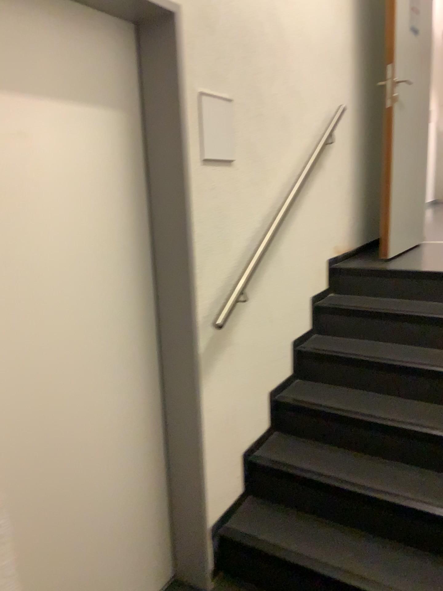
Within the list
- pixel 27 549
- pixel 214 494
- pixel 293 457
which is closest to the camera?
pixel 27 549

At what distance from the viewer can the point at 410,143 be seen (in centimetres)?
342

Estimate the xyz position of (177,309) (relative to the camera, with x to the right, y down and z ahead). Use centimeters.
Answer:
(-14, 7, 165)

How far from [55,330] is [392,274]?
2.03 meters

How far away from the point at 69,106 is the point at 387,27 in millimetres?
2201

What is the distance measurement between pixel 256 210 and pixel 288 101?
605 millimetres

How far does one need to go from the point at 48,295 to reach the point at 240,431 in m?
1.11

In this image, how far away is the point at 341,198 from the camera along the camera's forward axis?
3068 millimetres

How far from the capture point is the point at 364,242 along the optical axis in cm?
341

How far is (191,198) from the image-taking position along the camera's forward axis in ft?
5.33

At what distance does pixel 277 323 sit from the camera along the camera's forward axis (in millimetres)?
2336

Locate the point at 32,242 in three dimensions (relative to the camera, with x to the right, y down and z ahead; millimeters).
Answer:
(-490, -121, 1273)

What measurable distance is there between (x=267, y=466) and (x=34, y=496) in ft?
3.35

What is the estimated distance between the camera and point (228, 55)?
70.3 inches

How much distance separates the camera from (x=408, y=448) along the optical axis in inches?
78.7

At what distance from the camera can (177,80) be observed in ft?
4.90

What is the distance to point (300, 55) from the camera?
2.35 metres

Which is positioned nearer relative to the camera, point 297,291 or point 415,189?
point 297,291

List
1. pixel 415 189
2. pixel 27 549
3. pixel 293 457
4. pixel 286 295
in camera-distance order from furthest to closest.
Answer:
pixel 415 189
pixel 286 295
pixel 293 457
pixel 27 549

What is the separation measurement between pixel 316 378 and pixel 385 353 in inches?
13.9

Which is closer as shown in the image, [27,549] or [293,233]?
[27,549]

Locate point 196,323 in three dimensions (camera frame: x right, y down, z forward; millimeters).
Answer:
(-86, 120, 1720)

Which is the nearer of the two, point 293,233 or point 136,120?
point 136,120
